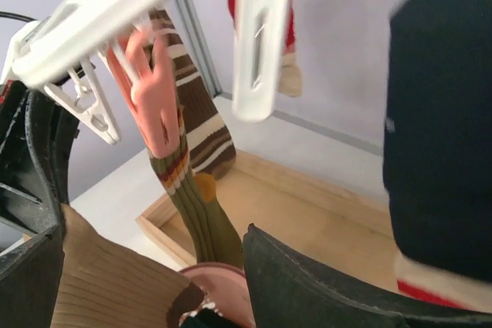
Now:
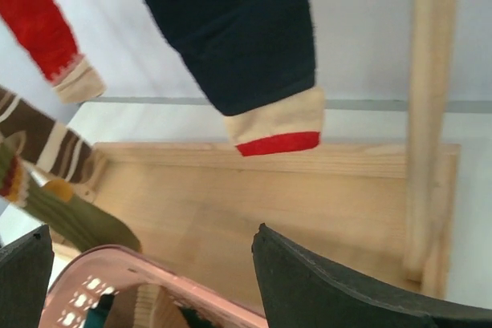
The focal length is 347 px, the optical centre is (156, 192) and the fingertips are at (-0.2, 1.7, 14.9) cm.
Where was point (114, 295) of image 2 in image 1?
[214, 311]
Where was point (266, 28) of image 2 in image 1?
out of view
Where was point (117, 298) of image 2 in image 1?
[219, 318]
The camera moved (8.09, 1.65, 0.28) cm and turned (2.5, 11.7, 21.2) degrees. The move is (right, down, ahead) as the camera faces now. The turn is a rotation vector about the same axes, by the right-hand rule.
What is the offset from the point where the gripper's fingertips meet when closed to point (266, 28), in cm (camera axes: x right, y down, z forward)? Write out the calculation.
In image 1: out of view, so can't triangulate
Estimated depth ≈ 19.6 cm
Right of the camera = (x − centre x) × depth / focal length = (266 − 156) × 19.6 / 347 = 6.2 cm
Down from the camera = (y − centre y) × depth / focal length = (28 − 192) × 19.6 / 347 = -9.3 cm
Offset = (right, down, depth) − fingertips = (6.2, -9.3, 19.6) − (-0.2, 1.7, 14.9) = (6.4, -11.0, 4.7) cm
Would closing now pinch that exact spot? no
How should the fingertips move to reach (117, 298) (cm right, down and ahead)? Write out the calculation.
In image 1: (219, 318)
Lens distortion: small
With the camera's turn undone = (219, 318) rotated by (-2.5, -11.7, -21.2) degrees = (193, 313)
Shift in x = 193 − 117 = 76 px
Pixels from centre = 193 − 156 = 37 px
Depth = (focal length × move right − pixels from centre × move ahead) / shift = (347 × 8.09 − 37 × 0.28) / 76 = (2807.23 − 10.36) / 76 = 2796.87 / 76 = 36.8 cm
Right of the camera = (x − centre x) × depth / focal length = (117 − 156) × 36.8 / 347 = -4.1 cm
Down from the camera = (y − centre y) × depth / focal length = (298 − 192) × 36.8 / 347 = 11.2 cm
Offset = (right, down, depth) − fingertips = (-4.1, 11.2, 36.8) − (-0.2, 1.7, 14.9) = (-3.9, 9.5, 21.9) cm
Would closing now pinch that exact spot? no
